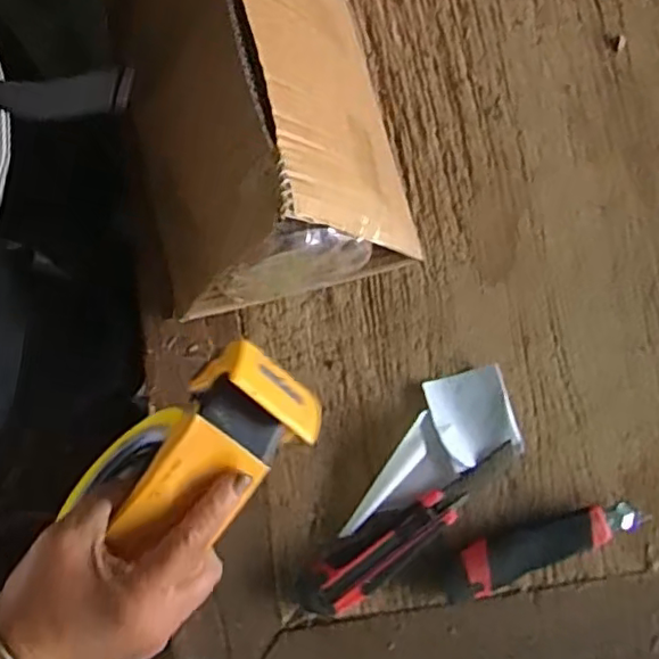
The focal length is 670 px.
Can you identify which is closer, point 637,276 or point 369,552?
point 369,552

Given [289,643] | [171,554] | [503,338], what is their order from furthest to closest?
[503,338]
[289,643]
[171,554]

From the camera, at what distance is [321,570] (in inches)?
20.58

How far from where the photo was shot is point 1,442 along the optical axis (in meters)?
1.166

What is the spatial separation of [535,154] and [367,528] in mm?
361

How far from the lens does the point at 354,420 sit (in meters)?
0.559

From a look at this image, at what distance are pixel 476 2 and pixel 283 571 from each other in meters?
0.538

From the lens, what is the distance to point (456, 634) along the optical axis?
0.517 m

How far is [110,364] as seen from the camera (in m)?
0.836

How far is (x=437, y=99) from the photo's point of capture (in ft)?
2.016

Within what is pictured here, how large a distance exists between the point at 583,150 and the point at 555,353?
0.618 feet

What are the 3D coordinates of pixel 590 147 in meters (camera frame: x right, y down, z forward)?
(0.235, -0.164, 0.602)

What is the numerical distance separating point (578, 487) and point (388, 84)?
0.393 meters

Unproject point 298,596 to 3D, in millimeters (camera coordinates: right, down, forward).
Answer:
(-24, 207, 519)

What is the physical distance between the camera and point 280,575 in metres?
0.526

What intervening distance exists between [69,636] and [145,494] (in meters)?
0.076

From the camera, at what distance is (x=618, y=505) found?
0.529 m

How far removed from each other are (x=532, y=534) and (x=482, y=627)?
8.1cm

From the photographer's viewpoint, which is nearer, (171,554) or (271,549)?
(171,554)

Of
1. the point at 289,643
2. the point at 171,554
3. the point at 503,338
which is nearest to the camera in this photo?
the point at 171,554

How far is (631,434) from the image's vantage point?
0.551 meters

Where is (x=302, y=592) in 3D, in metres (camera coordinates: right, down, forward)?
(-0.021, 0.204, 0.519)

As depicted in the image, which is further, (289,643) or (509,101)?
(509,101)
